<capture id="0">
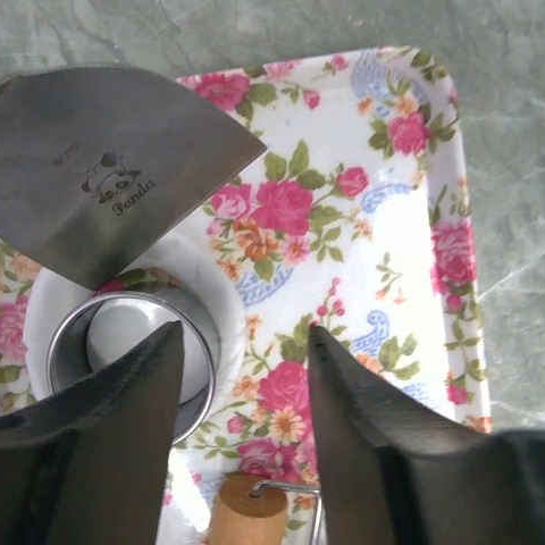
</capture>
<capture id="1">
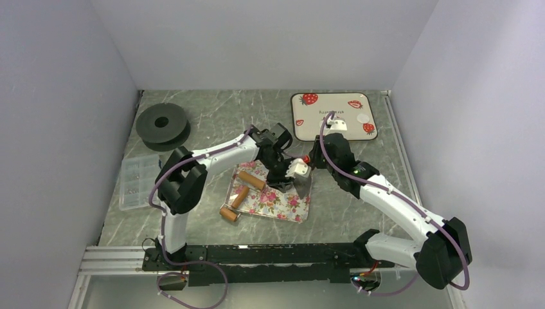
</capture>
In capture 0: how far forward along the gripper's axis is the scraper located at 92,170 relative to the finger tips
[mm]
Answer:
37
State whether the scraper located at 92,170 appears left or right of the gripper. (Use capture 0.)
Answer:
left
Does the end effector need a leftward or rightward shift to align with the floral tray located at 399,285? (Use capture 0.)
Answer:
right
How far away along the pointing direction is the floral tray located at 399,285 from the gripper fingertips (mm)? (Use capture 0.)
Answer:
52
